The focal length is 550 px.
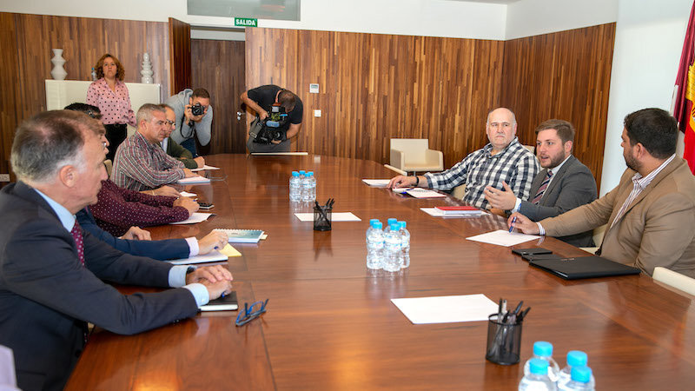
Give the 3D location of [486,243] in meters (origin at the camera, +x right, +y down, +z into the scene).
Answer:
(0.64, 0.22, 2.50)

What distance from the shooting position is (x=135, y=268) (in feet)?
5.95

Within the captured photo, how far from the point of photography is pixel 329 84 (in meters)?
8.43

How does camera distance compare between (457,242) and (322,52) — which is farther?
(322,52)

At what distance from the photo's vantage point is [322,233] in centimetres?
261

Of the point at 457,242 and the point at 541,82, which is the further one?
the point at 541,82

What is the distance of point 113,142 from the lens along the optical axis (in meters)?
6.51

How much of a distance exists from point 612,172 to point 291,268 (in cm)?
553

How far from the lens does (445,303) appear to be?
5.66 feet

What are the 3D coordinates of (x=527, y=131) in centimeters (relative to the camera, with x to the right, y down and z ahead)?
(269, -95, 815)

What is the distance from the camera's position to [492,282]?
76.6 inches

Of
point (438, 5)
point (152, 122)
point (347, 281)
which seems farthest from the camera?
point (438, 5)

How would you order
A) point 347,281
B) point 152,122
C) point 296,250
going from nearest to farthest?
point 347,281, point 296,250, point 152,122

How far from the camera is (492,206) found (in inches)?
138

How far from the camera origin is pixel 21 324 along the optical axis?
151 cm

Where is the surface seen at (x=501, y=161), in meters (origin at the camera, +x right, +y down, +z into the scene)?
(1.13, -0.25, 4.00)

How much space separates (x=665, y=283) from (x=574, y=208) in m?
1.01

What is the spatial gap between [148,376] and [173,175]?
2.89 metres

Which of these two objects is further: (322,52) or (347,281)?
(322,52)

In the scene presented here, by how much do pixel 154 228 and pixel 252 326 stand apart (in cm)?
131

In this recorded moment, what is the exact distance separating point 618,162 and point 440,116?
319 centimetres

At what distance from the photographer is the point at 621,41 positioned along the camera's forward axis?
623 cm

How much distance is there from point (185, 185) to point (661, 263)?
3032 millimetres
